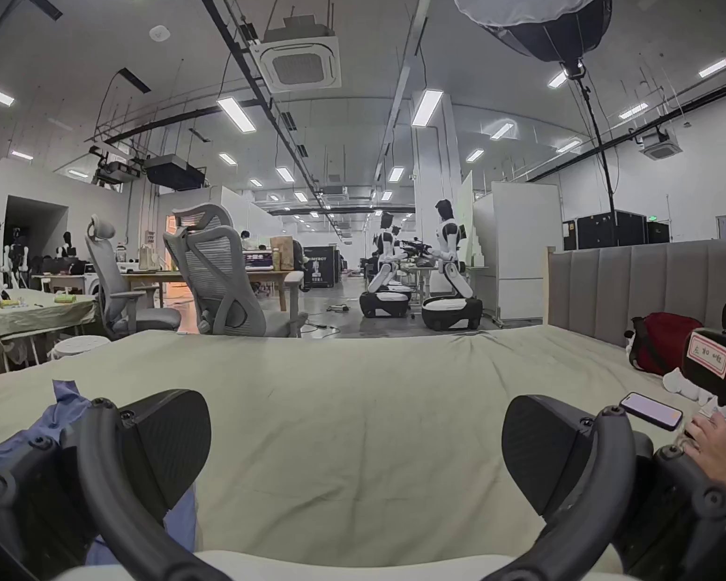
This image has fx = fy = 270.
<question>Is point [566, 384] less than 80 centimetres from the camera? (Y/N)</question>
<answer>Y</answer>
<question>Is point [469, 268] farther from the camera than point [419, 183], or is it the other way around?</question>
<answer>point [419, 183]</answer>
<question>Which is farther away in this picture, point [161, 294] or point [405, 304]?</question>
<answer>point [405, 304]</answer>
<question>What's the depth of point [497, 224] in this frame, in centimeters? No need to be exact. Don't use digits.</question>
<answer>two hundred eighty-seven centimetres</answer>
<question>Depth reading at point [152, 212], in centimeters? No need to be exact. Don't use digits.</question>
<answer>five hundred eighty-six centimetres</answer>
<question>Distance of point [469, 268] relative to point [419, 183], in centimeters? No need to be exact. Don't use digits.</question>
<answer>three hundred twenty-five centimetres</answer>
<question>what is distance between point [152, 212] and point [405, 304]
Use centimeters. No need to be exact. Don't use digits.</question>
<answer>seven hundred thirty-six centimetres</answer>
